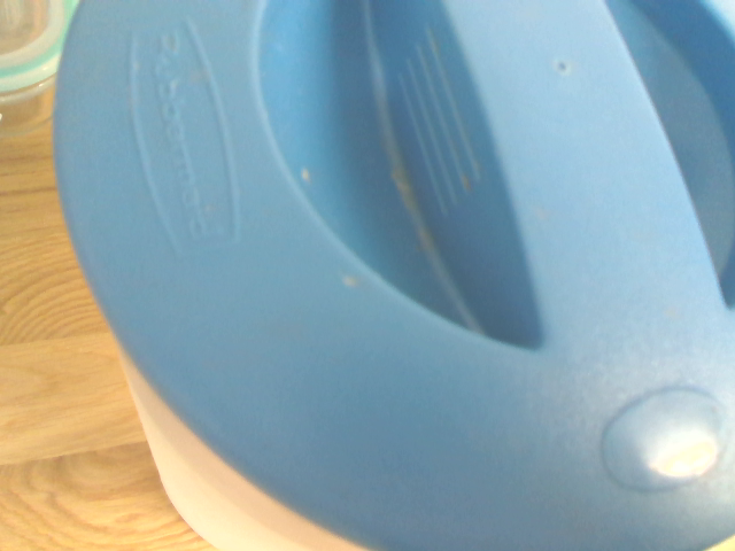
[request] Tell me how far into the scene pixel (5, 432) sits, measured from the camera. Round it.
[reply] 29 centimetres
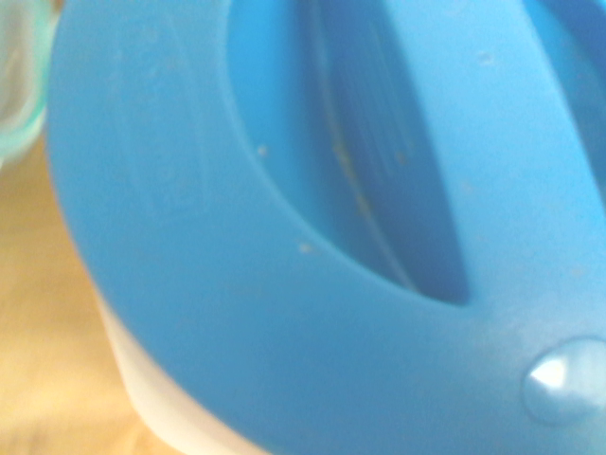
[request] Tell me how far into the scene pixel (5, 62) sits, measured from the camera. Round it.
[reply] 35 centimetres
